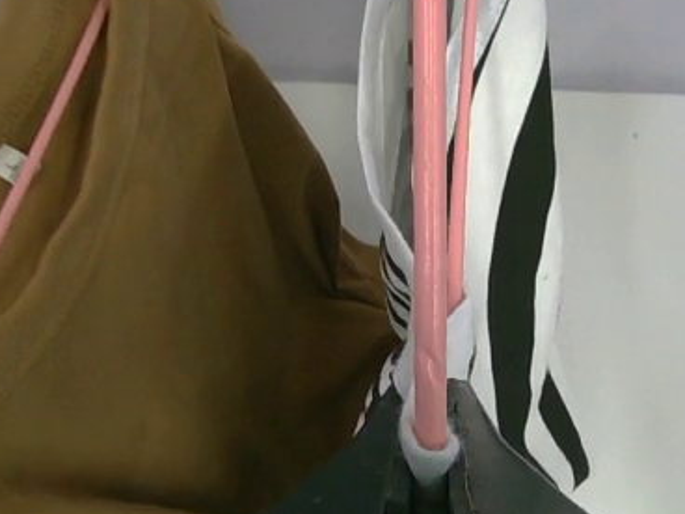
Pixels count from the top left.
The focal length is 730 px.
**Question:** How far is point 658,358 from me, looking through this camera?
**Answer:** roughly 22.1 inches

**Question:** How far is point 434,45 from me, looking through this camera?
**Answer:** roughly 4.7 inches

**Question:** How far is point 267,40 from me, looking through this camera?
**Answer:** roughly 24.9 inches

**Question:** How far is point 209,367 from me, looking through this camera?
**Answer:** roughly 15.5 inches

